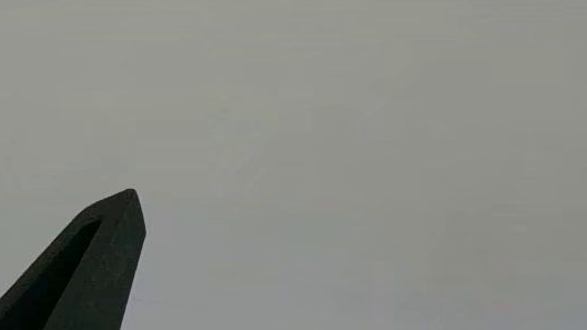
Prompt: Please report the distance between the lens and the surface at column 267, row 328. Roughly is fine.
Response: About 388 millimetres.

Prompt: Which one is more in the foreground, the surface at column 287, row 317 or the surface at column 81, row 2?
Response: Pretty sure it's the surface at column 287, row 317.

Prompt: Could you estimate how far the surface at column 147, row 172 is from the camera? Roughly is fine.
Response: Depth: 505 millimetres.

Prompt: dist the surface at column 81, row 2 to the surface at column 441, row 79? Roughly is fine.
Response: About 360 millimetres, straight-line.

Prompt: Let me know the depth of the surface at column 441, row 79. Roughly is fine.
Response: I'd say 584 millimetres.

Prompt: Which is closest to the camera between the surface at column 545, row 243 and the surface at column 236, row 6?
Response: the surface at column 545, row 243

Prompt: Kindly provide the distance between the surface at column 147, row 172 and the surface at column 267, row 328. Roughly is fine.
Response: approx 167 millimetres

